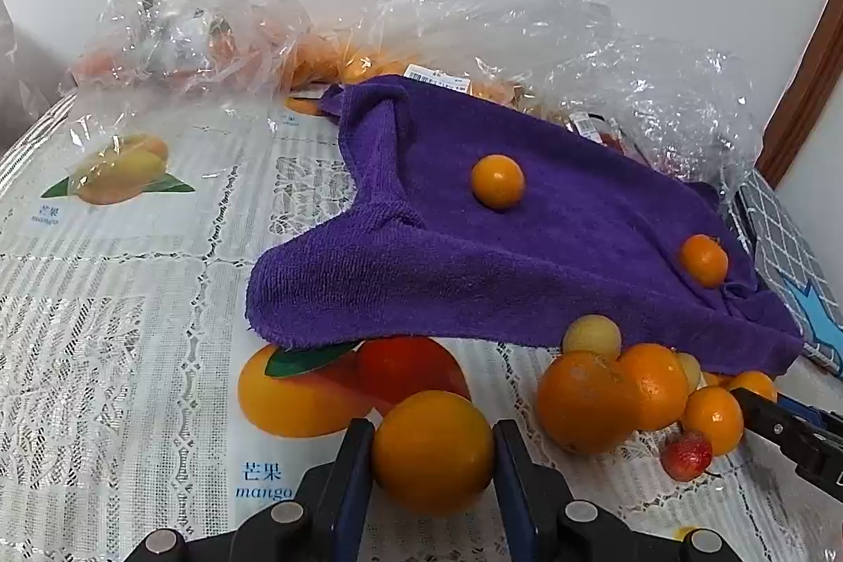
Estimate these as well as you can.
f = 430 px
check: width of the orange fruit near column 433, row 447 < 62 millimetres? (Y/N)
=> Y
Can you tell me which is farther away, the round orange near column 652, row 366 or the orange fruit near column 433, row 447?
=> the round orange
